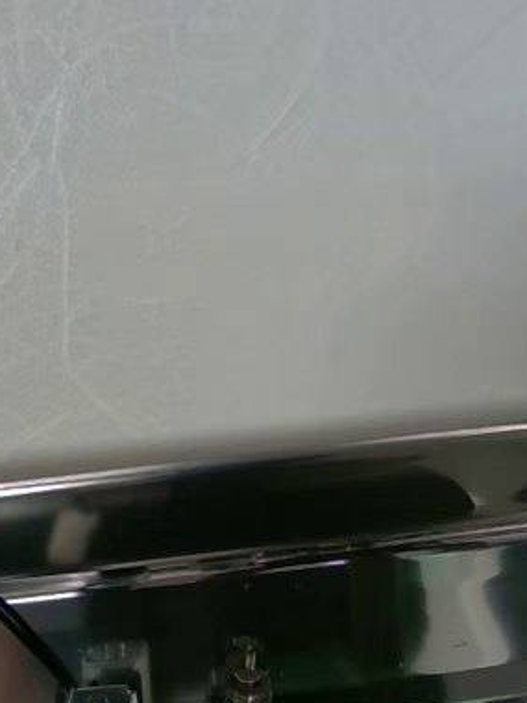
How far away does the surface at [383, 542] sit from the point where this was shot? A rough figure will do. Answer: approximately 12 cm
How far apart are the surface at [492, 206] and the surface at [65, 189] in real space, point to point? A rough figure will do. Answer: approximately 6 cm
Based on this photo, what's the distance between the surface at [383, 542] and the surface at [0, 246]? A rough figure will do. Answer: approximately 7 cm
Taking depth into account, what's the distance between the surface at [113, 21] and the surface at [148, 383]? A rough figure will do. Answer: approximately 5 cm
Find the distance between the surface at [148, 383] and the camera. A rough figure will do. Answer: approximately 11 cm
